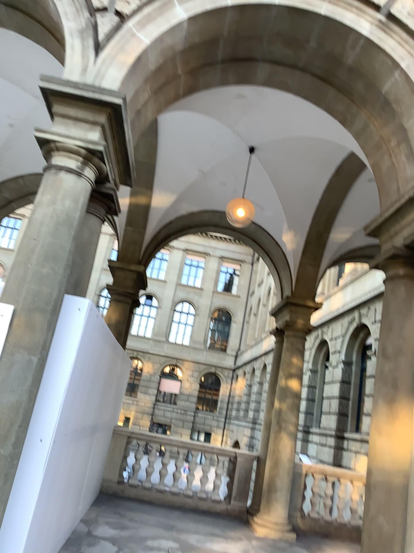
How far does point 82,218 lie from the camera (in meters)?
3.71

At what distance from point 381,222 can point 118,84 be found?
2683 mm

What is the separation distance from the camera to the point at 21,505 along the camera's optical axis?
2.98 m

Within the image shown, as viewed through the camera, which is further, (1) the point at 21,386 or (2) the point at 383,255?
(2) the point at 383,255

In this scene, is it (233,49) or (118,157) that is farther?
(233,49)

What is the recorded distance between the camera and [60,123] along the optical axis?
3.35 meters

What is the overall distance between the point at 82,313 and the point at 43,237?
66 cm

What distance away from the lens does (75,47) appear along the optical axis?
360 centimetres

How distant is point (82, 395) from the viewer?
397 cm

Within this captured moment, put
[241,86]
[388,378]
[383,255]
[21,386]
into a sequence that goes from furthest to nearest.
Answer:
[241,86] → [383,255] → [388,378] → [21,386]

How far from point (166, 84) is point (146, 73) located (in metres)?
0.50

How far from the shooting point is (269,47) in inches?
168

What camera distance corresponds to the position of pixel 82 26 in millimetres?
3615

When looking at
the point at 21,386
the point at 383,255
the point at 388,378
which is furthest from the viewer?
the point at 383,255

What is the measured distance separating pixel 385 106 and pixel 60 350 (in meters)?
3.47

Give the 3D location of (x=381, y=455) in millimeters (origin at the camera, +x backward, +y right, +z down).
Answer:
(-3615, 1383, 1458)

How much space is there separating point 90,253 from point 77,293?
38 cm

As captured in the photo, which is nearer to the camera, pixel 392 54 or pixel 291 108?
pixel 392 54

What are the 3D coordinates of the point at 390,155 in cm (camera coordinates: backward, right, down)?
(-434, 174, -109)

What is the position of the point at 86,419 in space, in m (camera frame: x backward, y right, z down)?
(-4.52, -1.18, 1.46)

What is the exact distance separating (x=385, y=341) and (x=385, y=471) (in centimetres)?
102

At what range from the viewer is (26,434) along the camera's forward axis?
3.06 meters

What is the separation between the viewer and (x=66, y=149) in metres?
3.30
